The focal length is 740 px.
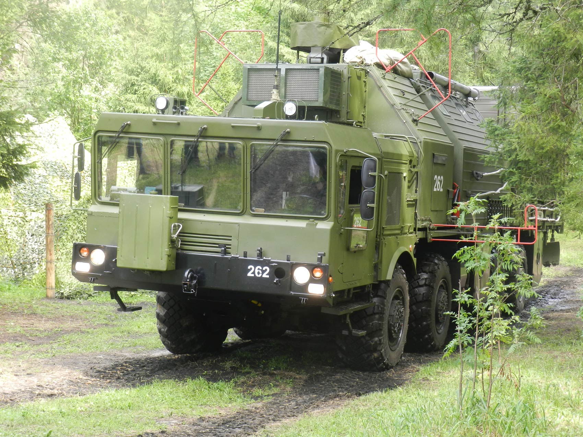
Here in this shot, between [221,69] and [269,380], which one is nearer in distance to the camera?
[269,380]

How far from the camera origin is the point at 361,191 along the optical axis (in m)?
7.47

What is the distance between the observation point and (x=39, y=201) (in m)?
13.3

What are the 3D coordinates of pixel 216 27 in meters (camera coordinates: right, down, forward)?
(-2.72, -6.91, 26.61)

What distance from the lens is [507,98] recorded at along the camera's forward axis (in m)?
9.49

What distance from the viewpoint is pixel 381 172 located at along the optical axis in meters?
7.79

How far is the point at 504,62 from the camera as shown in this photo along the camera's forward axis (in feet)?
32.2

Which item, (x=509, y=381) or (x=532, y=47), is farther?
(x=532, y=47)

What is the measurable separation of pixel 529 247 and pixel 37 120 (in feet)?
28.8

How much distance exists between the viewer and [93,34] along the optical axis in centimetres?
2175

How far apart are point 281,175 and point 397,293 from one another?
2.27m

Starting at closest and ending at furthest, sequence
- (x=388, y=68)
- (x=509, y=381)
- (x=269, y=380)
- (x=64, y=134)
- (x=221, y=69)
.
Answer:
(x=509, y=381), (x=269, y=380), (x=388, y=68), (x=64, y=134), (x=221, y=69)

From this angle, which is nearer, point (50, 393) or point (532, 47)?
point (50, 393)

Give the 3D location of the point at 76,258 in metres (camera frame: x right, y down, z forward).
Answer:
(-2.18, 0.40, 7.46)

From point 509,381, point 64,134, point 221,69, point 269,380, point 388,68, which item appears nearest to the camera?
point 509,381

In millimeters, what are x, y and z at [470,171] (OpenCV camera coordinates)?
(2625, -695, 10797)

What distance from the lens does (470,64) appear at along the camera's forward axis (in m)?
21.4

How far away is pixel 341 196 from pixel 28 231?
25.7ft

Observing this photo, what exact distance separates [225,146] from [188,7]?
2409 mm

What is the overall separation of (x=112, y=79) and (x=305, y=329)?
15853mm

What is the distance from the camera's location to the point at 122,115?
7.61 metres

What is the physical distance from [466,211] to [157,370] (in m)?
3.89

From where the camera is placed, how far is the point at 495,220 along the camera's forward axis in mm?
5965
